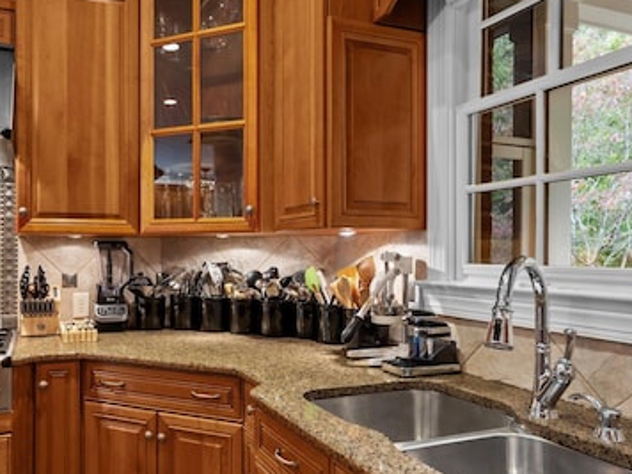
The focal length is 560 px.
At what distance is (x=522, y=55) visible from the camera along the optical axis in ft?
6.33

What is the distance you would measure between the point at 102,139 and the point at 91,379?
1.05m

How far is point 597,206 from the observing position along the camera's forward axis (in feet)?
5.56

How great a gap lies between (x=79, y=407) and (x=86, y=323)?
1.37 feet

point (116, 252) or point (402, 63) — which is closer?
point (402, 63)

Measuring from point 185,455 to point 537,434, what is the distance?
117cm

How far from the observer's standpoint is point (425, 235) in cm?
215

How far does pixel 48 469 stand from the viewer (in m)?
2.03

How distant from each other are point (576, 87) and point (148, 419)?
1771 millimetres

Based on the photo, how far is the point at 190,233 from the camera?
2.40m

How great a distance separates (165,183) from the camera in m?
2.45

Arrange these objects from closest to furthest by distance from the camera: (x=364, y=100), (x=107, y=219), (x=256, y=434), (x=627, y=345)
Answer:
(x=627, y=345) < (x=256, y=434) < (x=364, y=100) < (x=107, y=219)

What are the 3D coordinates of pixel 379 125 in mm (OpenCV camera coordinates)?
(211, -398, 2056)

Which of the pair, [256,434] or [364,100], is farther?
[364,100]

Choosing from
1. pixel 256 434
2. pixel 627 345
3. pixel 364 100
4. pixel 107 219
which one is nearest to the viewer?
pixel 627 345

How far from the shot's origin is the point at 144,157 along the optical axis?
2.46 meters

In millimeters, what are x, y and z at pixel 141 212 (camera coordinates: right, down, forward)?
(-808, -114, 2485)

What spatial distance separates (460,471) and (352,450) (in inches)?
13.6

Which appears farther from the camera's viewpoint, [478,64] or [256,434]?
[478,64]

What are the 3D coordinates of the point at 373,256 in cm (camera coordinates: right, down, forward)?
(22, 8, 232)

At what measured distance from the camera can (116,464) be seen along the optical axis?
205 centimetres

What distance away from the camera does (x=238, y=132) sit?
2310 mm

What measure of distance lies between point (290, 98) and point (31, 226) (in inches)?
48.8
